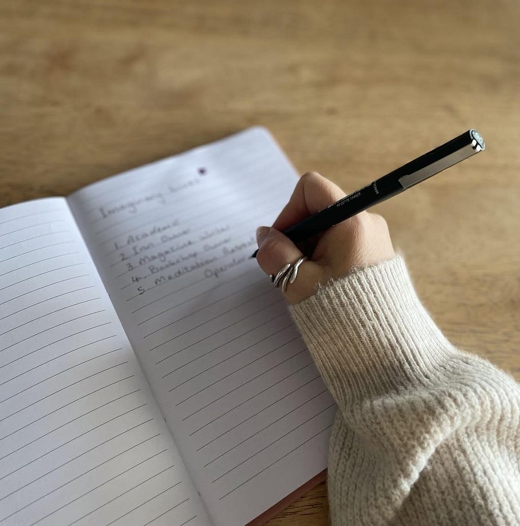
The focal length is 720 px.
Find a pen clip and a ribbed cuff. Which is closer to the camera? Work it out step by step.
Pen clip: pixel (445, 161), depth ≈ 32.6 cm
Ribbed cuff: pixel (370, 334), depth ≈ 35.8 cm
Comparison: 32.6 < 35.8
Closer: pen clip
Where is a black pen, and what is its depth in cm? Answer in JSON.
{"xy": [389, 184], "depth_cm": 34.7}
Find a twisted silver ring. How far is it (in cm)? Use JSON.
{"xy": [287, 274], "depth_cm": 37.6}
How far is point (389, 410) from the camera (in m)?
0.338
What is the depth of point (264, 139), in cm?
47.4
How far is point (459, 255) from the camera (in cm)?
44.2
